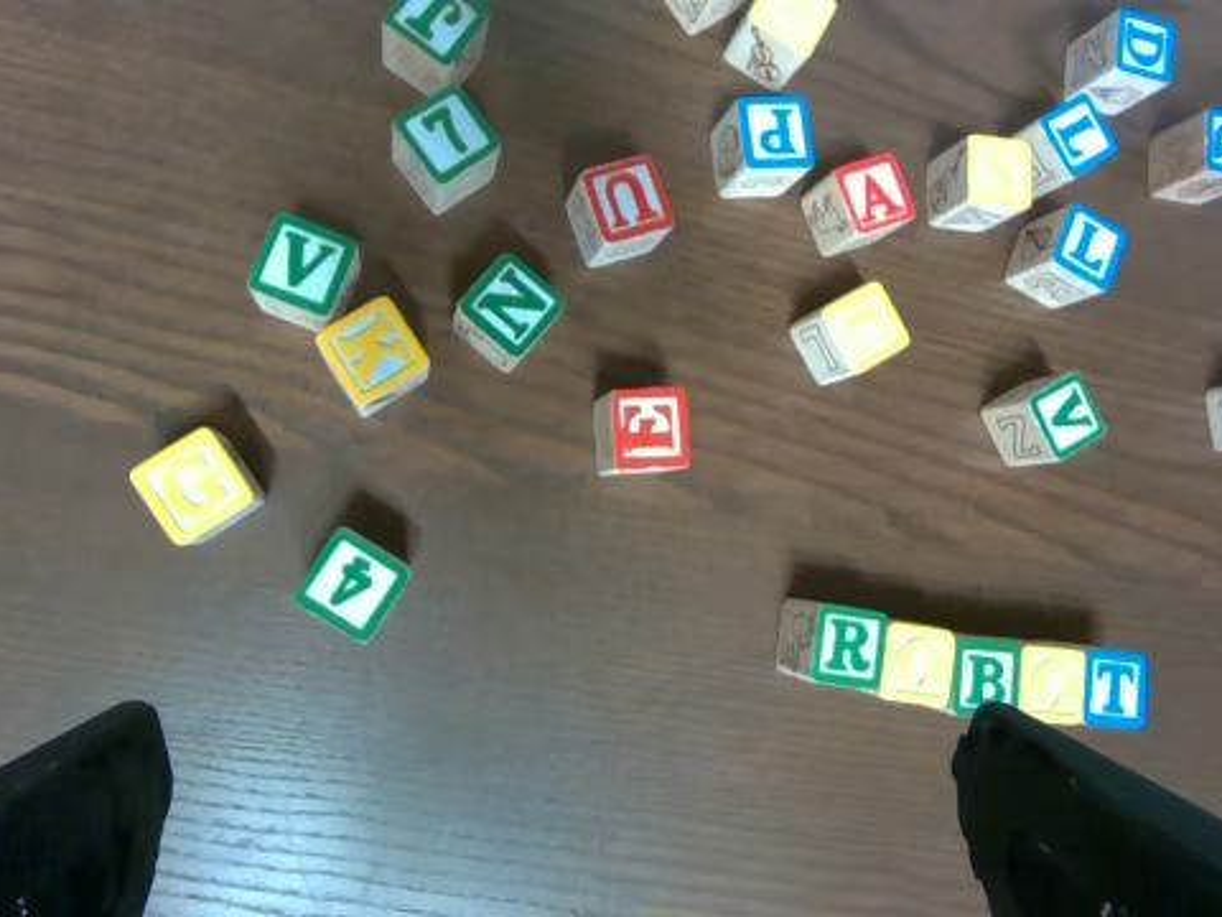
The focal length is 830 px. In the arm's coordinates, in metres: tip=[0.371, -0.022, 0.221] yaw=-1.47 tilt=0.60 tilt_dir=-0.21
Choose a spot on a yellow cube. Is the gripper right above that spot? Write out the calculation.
Yellow cube: pixel (197, 485)
Going straight down, the gripper lands at: (428, 612)
Gap right in the image: about -0.080 m
Gap up in the image: about 0.044 m
Image right, in the arm's axes = (cos(yaw), sin(yaw)) = (cos(-1.47), sin(-1.47)) = (0.101, -0.995)
Image up, in the arm's axes = (-sin(yaw), cos(yaw)) = (0.995, 0.101)
Move = gap right * image right + gap up * image up = -0.080 * (0.101, -0.995) + 0.044 * (0.995, 0.101) = (0.036, 0.084) m
Goal = tip + move = (0.371, -0.022) + (0.036, 0.084) = (0.407, 0.062) m
Length of the move = sqrt(0.036^2 + 0.084^2) = 0.091 m
Lined up (within 0.02 m)? 0.091 >= 0.02, so no
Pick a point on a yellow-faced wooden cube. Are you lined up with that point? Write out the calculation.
Yellow-faced wooden cube: pixel (920, 650)
Going straight down, the gripper lands at: (428, 612)
Gap right in the image: about 0.190 m
Gap up in the image: about -0.013 m
Image right, in the arm's axes = (cos(yaw), sin(yaw)) = (cos(-1.47), sin(-1.47)) = (0.101, -0.995)
Image up, in the arm's axes = (-sin(yaw), cos(yaw)) = (0.995, 0.101)
Move = gap right * image right + gap up * image up = 0.190 * (0.101, -0.995) + (-0.013) * (0.995, 0.101) = (0.006, -0.190) m
Goal = tip + move = (0.371, -0.022) + (0.006, -0.190) = (0.377, -0.212) m
Length of the move = sqrt(0.006^2 + (-0.190)^2) = 0.190 m
Lined up (within 0.02 m)? 0.190 >= 0.02, so no
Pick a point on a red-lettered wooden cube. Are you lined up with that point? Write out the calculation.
Red-lettered wooden cube: pixel (619, 212)
Going straight down, the gripper lands at: (428, 612)
Gap right in the image: about 0.066 m
Gap up in the image: about 0.152 m
Image right, in the arm's axes = (cos(yaw), sin(yaw)) = (cos(-1.47), sin(-1.47)) = (0.101, -0.995)
Image up, in the arm's axes = (-sin(yaw), cos(yaw)) = (0.995, 0.101)
Move = gap right * image right + gap up * image up = 0.066 * (0.101, -0.995) + 0.152 * (0.995, 0.101) = (0.158, -0.050) m
Goal = tip + move = (0.371, -0.022) + (0.158, -0.050) = (0.529, -0.072) m
Length of the move = sqrt(0.158^2 + (-0.050)^2) = 0.166 m
Lined up (within 0.02 m)? 0.166 >= 0.02, so no
